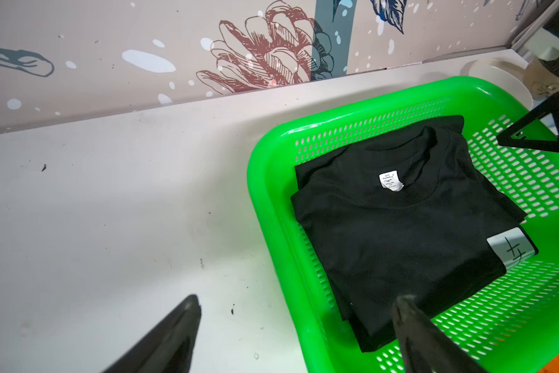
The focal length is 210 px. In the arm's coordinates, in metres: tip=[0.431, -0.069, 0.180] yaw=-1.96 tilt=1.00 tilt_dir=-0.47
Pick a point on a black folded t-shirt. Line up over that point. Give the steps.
Black folded t-shirt: at (392, 236)
Spot straight below the gripper: (288, 310)
Error right in the image ≈ 0.128 m
Error up in the image ≈ 0.074 m
Image right, in the arm's axes = (cos(yaw), sin(yaw)) = (cos(-1.96), sin(-1.96)) = (-0.379, -0.925)
Image up, in the arm's axes = (-sin(yaw), cos(yaw)) = (0.925, -0.379)
Move = error right × image right + error up × image up = 0.128 × (-0.379, -0.925) + 0.074 × (0.925, -0.379) = (0.020, -0.146) m
Goal = tip + move = (0.431, -0.069) + (0.020, -0.146) = (0.451, -0.215) m
Distance to move = √(0.020² + (-0.146)²) = 0.147 m
Already lined up (within 0.02 m)? 0.147 ≥ 0.02, so no
